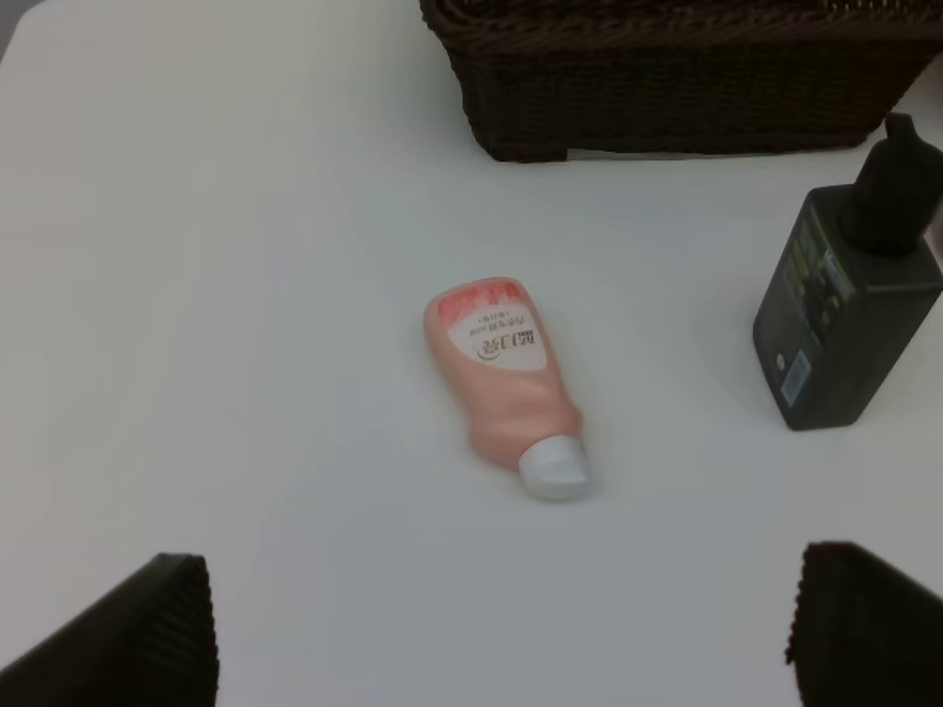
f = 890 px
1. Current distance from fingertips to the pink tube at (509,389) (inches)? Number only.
10.8
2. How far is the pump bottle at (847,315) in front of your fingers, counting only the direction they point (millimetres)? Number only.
229
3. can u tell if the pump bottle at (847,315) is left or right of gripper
right
